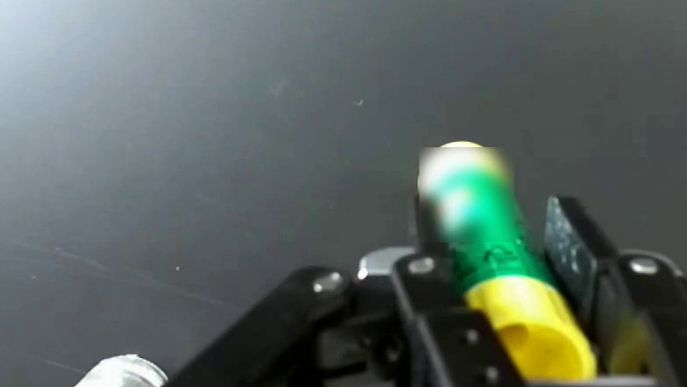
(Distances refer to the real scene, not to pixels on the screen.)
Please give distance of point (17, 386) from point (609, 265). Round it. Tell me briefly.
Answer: It's about 32 cm.
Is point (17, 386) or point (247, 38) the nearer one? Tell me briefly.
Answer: Point (247, 38), it seems.
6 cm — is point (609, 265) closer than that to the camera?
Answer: no
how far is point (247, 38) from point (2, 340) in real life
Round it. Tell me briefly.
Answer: About 20 cm, straight-line.
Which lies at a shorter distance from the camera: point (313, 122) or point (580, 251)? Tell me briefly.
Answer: point (580, 251)
